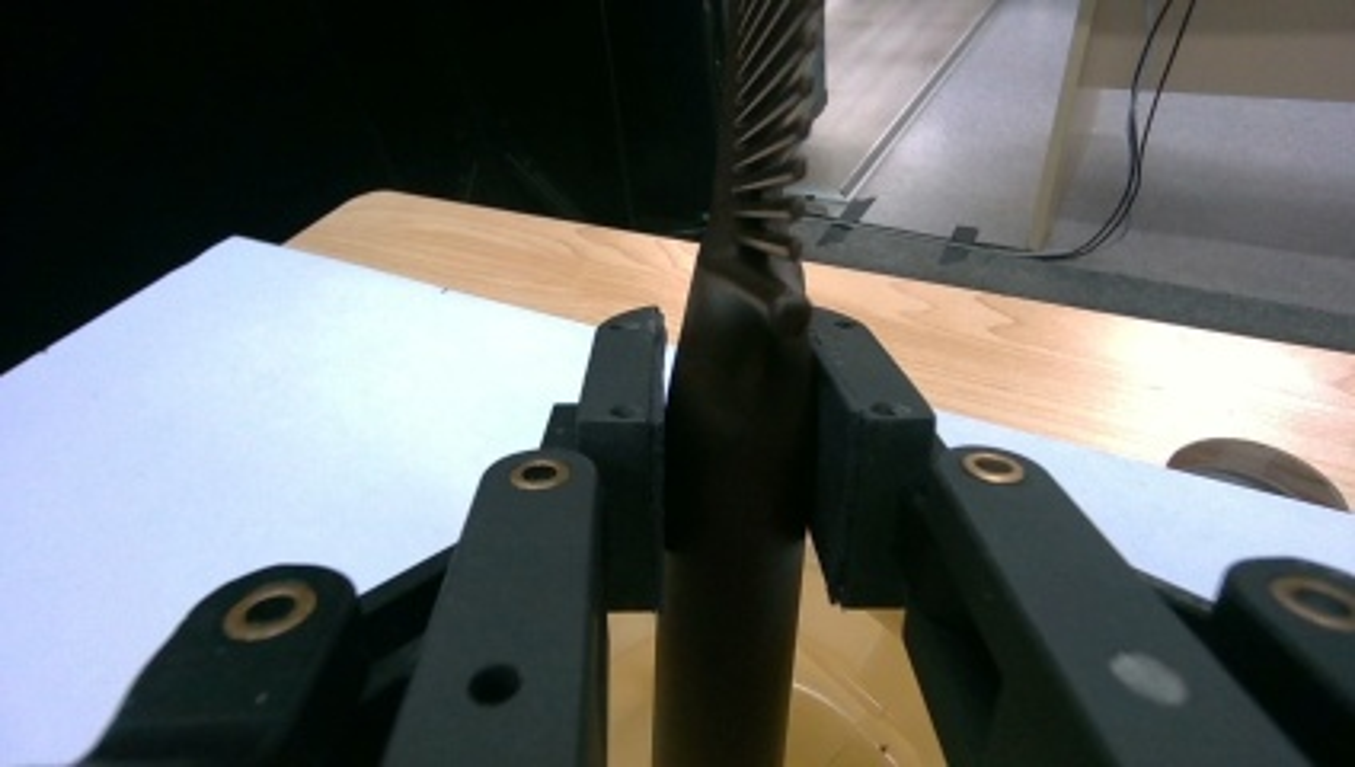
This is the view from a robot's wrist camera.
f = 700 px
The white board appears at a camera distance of 31.5 cm.
